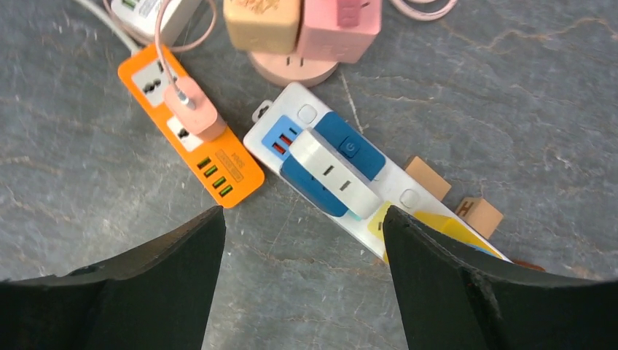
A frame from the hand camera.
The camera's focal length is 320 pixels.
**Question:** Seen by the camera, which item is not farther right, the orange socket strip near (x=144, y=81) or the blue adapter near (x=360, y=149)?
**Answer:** The orange socket strip

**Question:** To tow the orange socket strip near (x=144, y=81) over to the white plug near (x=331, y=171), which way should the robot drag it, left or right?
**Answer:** Right

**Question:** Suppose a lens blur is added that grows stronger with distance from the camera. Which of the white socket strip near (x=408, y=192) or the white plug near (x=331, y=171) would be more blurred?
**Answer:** The white socket strip

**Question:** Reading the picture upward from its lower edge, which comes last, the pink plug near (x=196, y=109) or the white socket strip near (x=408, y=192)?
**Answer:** The pink plug

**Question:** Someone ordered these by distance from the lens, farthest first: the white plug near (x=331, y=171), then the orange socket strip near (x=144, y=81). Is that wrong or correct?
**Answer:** Wrong

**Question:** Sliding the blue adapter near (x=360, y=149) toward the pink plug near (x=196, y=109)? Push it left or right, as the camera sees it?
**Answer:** Left

